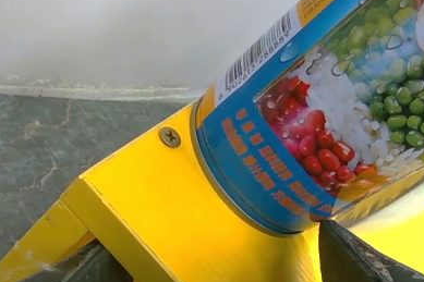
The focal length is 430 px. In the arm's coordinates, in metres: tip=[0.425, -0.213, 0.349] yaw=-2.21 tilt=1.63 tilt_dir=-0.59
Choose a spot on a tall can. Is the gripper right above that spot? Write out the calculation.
Tall can: at (357, 88)
Spot straight below the gripper: (225, 229)
Offset right in the image: about -0.011 m, ignoring height (the point only appears right of the landing spot because of the viewpoint)
Offset up in the image: about 0.001 m
Image right, in the arm's axes = (cos(yaw), sin(yaw)) = (cos(-2.21), sin(-2.21)) = (-0.597, -0.803)
Image up, in the arm's axes = (-sin(yaw), cos(yaw)) = (0.803, -0.597)
Move = offset right * image right + offset up * image up = -0.011 * (-0.597, -0.803) + 0.001 * (0.803, -0.597) = (0.007, 0.008) m
Goal = tip + move = (0.425, -0.213) + (0.007, 0.008) = (0.432, -0.205) m
Length of the move = sqrt(0.007^2 + 0.008^2) = 0.011 m
Lined up (within 0.02 m)? 0.011 < 0.02, so yes
